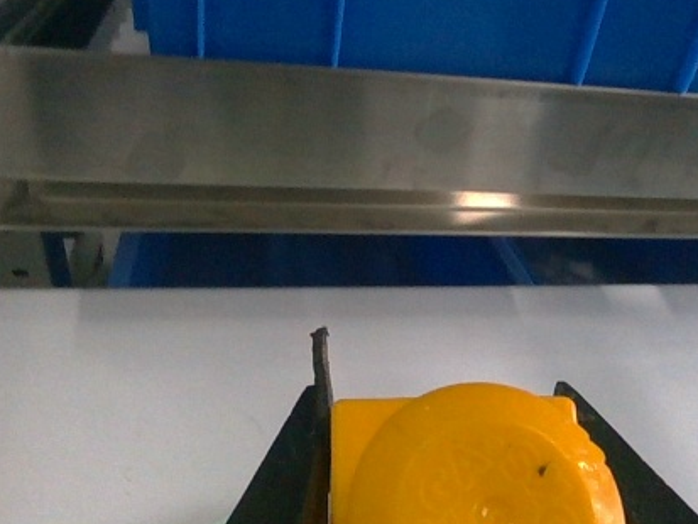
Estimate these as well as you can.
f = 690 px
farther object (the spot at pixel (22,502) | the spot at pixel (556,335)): the spot at pixel (556,335)
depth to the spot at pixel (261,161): 0.36 m
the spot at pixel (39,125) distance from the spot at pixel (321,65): 0.14 m
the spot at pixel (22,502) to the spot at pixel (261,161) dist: 0.21 m
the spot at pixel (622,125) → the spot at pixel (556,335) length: 0.16 m
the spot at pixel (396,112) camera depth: 0.35 m
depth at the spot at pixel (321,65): 0.34 m
